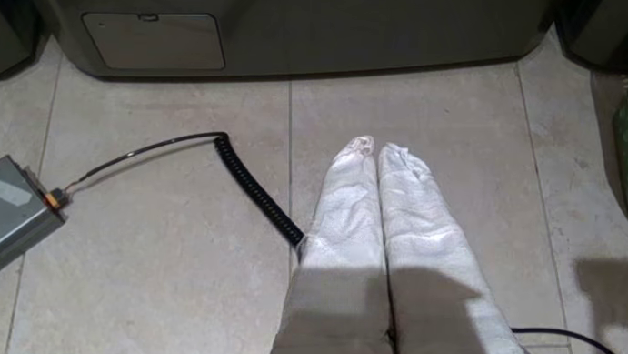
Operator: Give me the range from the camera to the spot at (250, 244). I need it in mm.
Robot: 751 millimeters
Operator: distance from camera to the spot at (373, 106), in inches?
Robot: 33.0 inches
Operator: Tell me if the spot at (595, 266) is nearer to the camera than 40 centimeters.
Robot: no
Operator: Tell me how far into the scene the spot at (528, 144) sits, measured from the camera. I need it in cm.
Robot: 81.5 centimeters
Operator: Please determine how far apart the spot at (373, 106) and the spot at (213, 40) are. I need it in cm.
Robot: 23.4 centimeters
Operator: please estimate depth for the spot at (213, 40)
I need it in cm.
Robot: 76.3 centimeters
